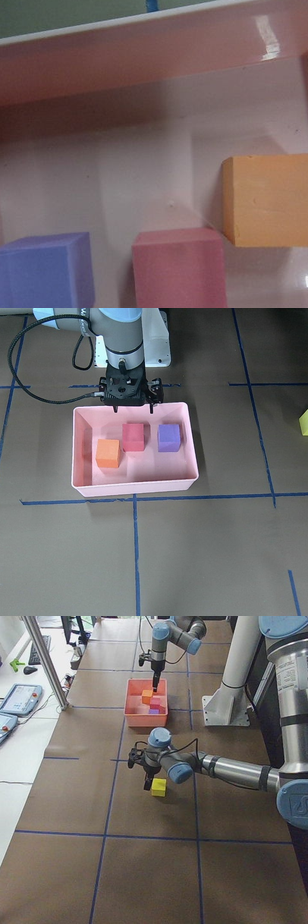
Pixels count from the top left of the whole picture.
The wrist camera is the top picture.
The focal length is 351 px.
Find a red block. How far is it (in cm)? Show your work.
Pixel: (180, 278)
Opposite edges: (135, 284), (224, 277)
Apparent size = sqrt((224 - 135)^2 + (284 - 277)^2) = 89 px
Actual size: about 6.1 cm
Distance = focal length * actual size / apparent size = 351 * 6.1 / 89 = 24.1 cm
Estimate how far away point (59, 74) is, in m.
0.27
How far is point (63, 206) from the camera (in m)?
0.31
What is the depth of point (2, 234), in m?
0.32
